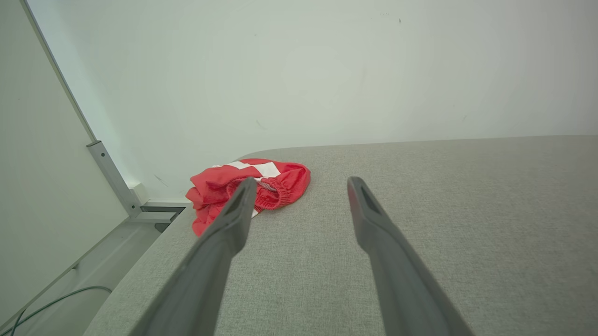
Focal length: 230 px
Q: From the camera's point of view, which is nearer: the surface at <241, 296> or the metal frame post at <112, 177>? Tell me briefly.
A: The surface at <241, 296>, by the look of it.
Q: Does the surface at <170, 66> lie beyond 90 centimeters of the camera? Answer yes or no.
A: No
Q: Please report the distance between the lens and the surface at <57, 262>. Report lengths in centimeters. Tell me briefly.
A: Estimated at 64.9 centimeters.
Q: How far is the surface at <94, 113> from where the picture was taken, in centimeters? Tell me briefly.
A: I'd estimate 76.2 centimeters.
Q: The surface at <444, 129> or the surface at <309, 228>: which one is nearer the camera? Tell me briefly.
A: Looks like the surface at <309, 228>.
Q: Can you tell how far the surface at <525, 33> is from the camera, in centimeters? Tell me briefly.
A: Depth: 49.4 centimeters.
